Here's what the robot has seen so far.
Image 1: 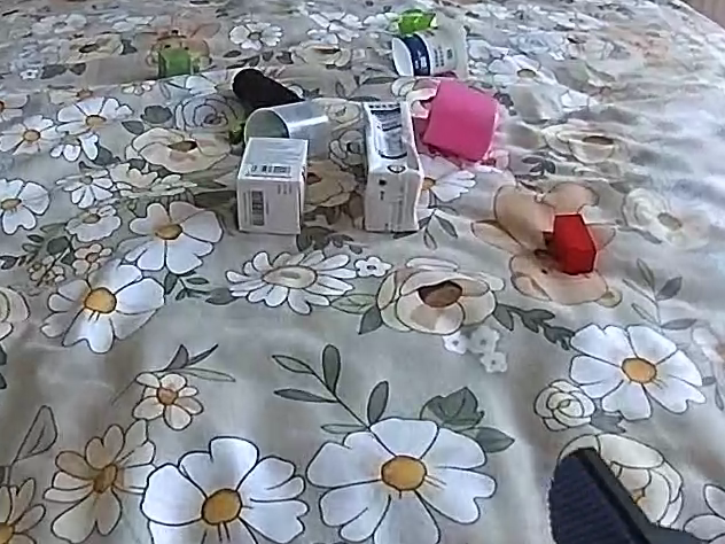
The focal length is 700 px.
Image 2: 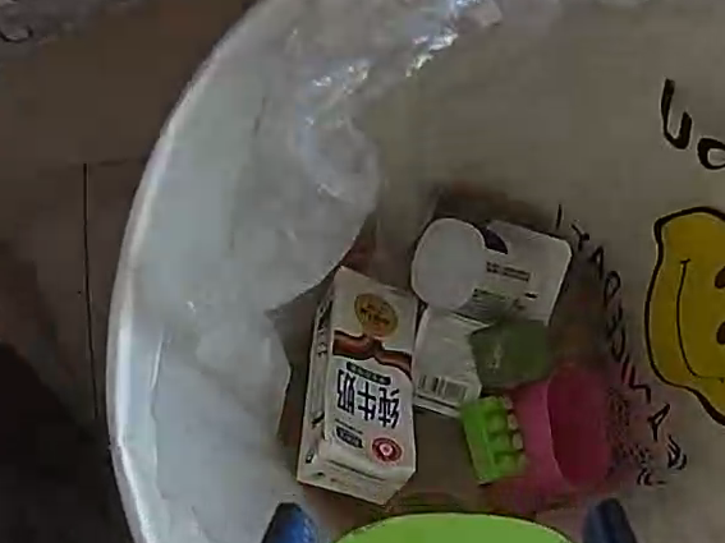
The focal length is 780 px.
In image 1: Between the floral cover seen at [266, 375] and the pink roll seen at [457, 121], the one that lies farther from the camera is the pink roll.
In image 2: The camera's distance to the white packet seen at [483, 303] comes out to 0.404 m.
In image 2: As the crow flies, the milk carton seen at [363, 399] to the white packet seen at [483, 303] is 0.083 m.
